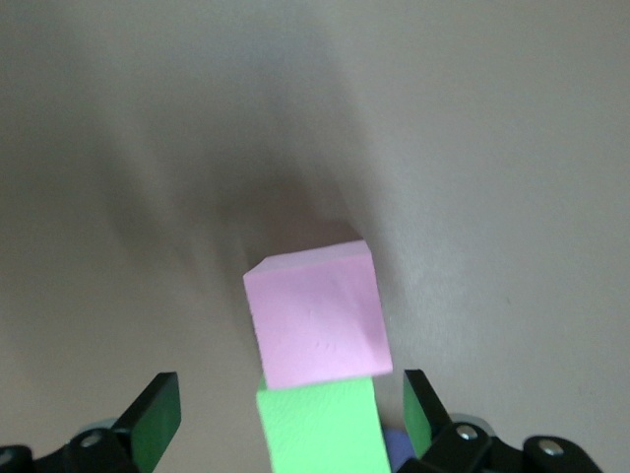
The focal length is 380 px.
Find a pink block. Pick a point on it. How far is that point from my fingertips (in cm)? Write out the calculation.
Where the fingertips would meet: at (292, 376), depth ≈ 16.4 cm
Pink block: at (313, 300), depth ≈ 17.7 cm
Forward = object depth − fingertip depth = 17.7 − 16.4 = 1.3 cm
Right of the fingertips ≈ 0.9 cm
Down from the fingertips ≈ -3.1 cm
Distance = √(forward² + right² + down²) = √(1.3² + 0.9² + (-3.1)²) = 3.5 cm
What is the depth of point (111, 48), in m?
0.232
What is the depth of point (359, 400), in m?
0.180
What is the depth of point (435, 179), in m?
0.230
